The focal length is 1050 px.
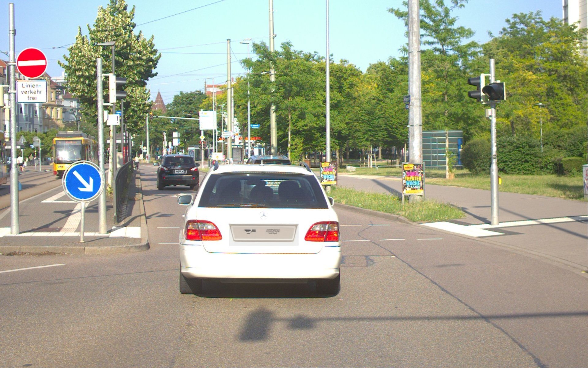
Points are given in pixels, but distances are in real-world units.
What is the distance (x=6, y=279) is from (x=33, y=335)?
4167 millimetres

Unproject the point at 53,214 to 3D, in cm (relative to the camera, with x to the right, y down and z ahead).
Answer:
(-549, 79, 2416)

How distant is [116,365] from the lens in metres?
7.58

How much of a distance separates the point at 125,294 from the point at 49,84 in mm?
10112

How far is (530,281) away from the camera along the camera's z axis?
12.7 meters

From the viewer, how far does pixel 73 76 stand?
110 ft

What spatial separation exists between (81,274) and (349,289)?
3.64 metres

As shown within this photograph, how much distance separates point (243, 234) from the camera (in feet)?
33.6

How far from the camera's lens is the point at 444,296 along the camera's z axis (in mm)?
11669

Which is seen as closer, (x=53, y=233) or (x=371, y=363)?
(x=371, y=363)

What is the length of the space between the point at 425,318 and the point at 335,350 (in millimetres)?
1947

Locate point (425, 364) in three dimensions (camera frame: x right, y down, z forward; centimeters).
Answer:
(99, 135, 778)

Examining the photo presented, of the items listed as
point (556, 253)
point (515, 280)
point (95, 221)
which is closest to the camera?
point (515, 280)

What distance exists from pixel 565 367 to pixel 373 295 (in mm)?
4184

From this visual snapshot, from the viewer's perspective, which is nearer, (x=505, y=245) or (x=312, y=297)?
(x=312, y=297)

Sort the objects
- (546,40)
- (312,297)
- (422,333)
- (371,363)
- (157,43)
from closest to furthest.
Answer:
(371,363), (422,333), (312,297), (157,43), (546,40)

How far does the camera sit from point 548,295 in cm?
1153

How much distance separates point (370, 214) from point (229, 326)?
17114mm

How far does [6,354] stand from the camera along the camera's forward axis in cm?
804

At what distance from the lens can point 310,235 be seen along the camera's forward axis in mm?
10491

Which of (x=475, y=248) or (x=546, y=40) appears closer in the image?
(x=475, y=248)

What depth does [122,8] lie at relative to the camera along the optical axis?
113ft

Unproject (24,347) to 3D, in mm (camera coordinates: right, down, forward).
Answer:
(-2128, 1320, 8351)
